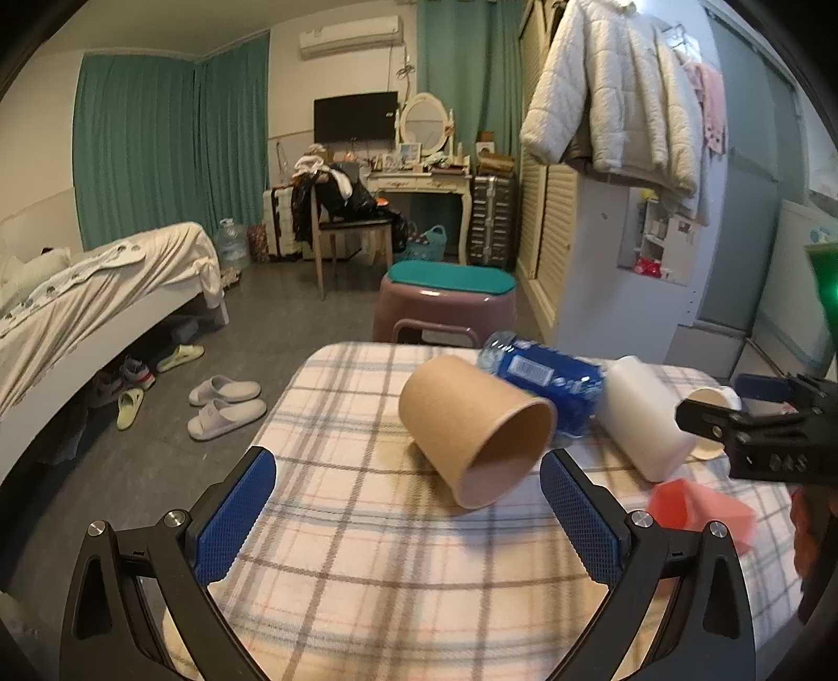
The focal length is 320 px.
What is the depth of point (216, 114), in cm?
219.9
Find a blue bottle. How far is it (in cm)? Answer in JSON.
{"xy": [544, 380], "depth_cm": 24.3}
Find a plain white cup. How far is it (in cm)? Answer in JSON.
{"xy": [641, 417], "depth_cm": 20.6}
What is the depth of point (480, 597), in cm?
15.2
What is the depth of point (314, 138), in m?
2.230
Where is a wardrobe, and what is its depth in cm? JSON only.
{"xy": [602, 252], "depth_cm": 98.2}
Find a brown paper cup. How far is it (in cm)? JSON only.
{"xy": [474, 427], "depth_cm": 17.7}
